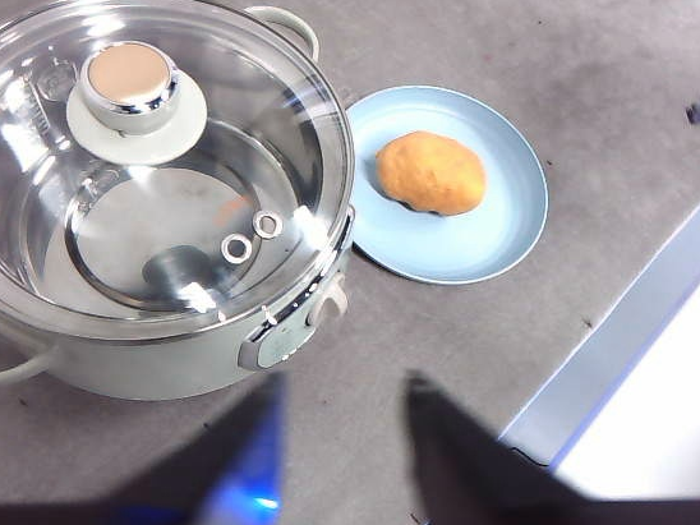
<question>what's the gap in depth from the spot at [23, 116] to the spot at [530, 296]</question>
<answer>12.9cm</answer>
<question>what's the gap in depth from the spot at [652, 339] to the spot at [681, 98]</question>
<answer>13.0cm</answer>
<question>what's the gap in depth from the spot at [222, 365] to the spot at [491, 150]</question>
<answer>19.5cm</answer>
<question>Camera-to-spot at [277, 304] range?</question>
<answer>32.1cm</answer>
